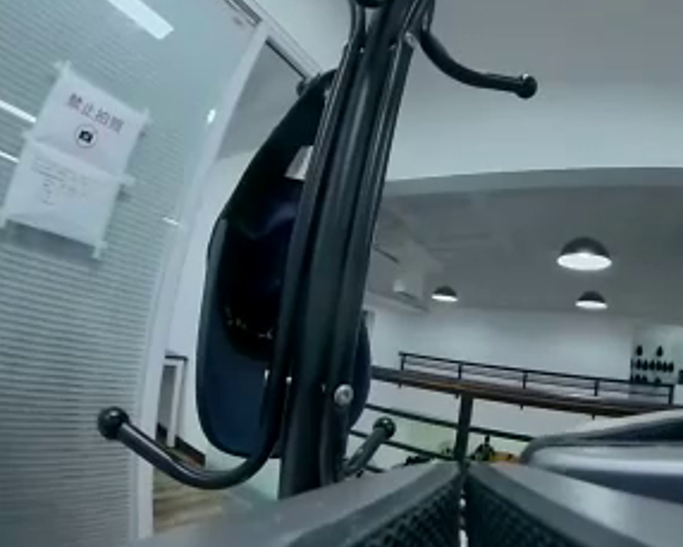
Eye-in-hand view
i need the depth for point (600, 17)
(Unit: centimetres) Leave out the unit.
154.7
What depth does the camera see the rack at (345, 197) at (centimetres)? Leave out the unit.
22.7
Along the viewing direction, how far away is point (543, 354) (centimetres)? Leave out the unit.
455.7
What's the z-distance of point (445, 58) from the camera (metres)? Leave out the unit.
0.261
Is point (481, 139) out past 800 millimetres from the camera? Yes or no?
Yes
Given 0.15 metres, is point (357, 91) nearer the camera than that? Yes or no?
No
